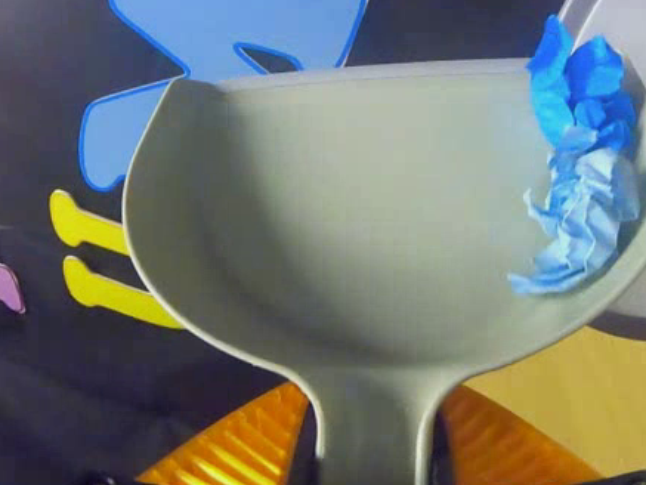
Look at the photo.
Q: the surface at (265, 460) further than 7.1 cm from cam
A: Yes
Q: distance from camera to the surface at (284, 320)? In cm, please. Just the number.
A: 16.4
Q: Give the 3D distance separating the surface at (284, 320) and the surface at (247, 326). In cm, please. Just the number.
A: 1.4
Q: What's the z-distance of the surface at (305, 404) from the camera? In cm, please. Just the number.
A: 13.3
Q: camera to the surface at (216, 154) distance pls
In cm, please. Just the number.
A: 18.9
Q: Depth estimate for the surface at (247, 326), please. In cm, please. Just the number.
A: 15.7
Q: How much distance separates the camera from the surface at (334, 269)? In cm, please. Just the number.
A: 16.7
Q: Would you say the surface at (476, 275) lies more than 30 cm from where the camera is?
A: No
